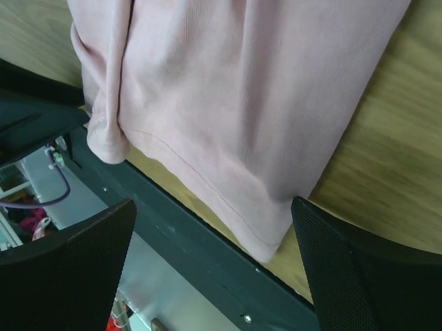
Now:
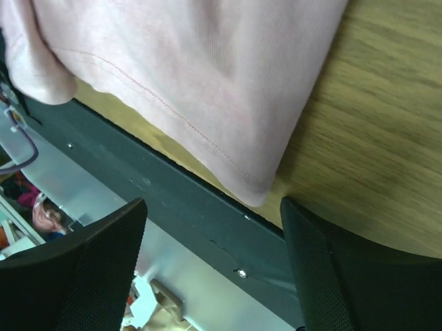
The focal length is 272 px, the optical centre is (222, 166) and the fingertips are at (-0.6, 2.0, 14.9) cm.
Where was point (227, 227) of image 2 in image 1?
[239, 277]
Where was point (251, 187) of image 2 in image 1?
[264, 249]
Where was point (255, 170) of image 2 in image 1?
[269, 238]
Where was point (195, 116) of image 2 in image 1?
[226, 193]
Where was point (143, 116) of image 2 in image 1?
[182, 182]
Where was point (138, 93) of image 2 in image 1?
[182, 167]
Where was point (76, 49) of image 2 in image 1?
[140, 130]
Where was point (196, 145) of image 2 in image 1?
[224, 212]
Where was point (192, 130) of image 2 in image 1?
[221, 201]
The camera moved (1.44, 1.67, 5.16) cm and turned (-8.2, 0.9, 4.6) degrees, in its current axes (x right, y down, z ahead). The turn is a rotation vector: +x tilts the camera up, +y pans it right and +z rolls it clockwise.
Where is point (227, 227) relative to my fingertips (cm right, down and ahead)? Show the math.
Same point in image 1: (239, 277)
Lens distortion: small
Corrected for the turn = (239, 277) rotated by (8.2, -0.9, -4.6) degrees = (241, 232)
Parallax in x = 241 - 227 = 14 px
Pixels from centre = 241 - 222 = 19 px
Depth = (focal length * move right - pixels from centre * move ahead) / parallax = (272 * 1.44 - 19 * 5.16) / 14 = (391.68 - 98.04) / 14 = 293.64 / 14 = 21.0 cm
Right of the camera = (x - centre x) * depth / focal length = (227 - 222) * 21.0 / 272 = 0.4 cm
Down from the camera = (y - centre y) * depth / focal length = (227 - 166) * 21.0 / 272 = 4.7 cm
From the fingertips = (right, down, depth) - fingertips = (0.4, 4.7, 21.0) - (-0.6, 2.0, 14.9) = (1.0, 2.7, 6.1) cm
Between the fingers? no
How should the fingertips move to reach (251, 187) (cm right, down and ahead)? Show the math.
Same point in image 1: (264, 249)
Lens distortion: small
Corrected for the turn = (264, 249) rotated by (8.2, -0.9, -4.6) degrees = (263, 205)
Parallax in y = 205 - 187 = 18 px
Pixels from centre = 205 - 166 = 39 px
Depth = (focal length * move down - pixels from centre * move ahead) / parallax = (272 * 1.67 - 39 * 5.16) / 18 = (454.24 - 201.24) / 18 = 253 / 18 = 14.1 cm
Right of the camera = (x - centre x) * depth / focal length = (251 - 222) * 14.1 / 272 = 1.5 cm
Down from the camera = (y - centre y) * depth / focal length = (187 - 166) * 14.1 / 272 = 1.1 cm
From the fingertips = (right, down, depth) - fingertips = (1.5, 1.1, 14.1) - (-0.6, 2.0, 14.9) = (2.1, -0.9, -0.8) cm
Between the fingers? maybe
